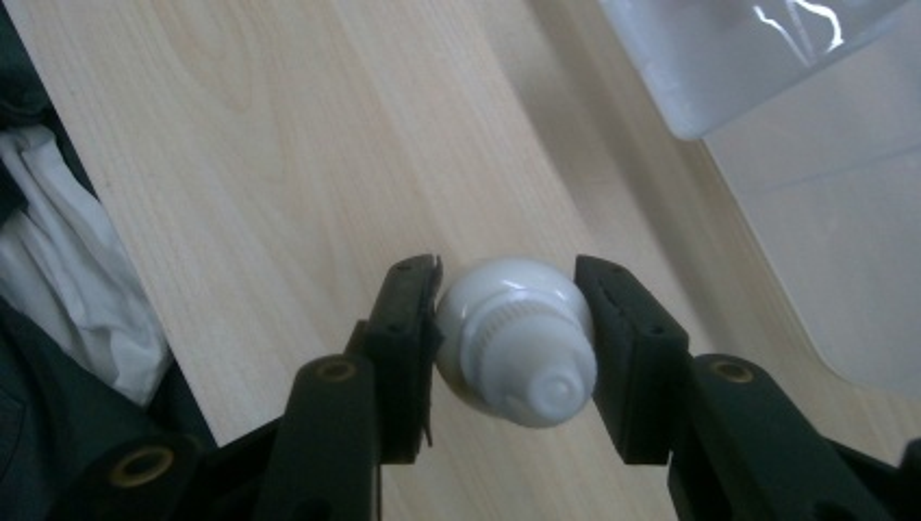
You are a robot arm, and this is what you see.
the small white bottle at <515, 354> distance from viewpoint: 7cm
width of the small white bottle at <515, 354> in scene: 3cm
